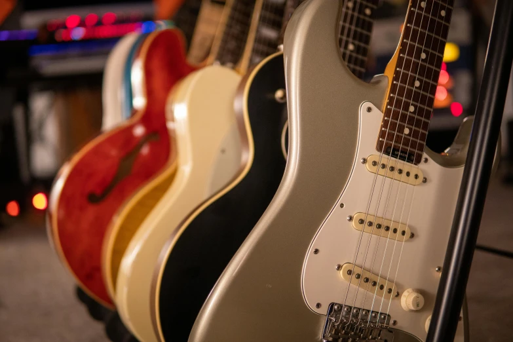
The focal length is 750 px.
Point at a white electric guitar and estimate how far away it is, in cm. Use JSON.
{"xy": [118, 82], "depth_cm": 148.7}
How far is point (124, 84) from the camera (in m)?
1.468
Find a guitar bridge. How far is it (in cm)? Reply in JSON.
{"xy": [356, 325], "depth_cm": 86.5}
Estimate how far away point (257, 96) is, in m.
0.993
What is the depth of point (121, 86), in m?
1.482
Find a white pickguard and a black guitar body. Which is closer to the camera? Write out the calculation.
White pickguard: pixel (384, 249), depth ≈ 87.5 cm
Black guitar body: pixel (227, 211), depth ≈ 97.0 cm
Depths: 87.5 < 97.0
Closer to the camera: white pickguard
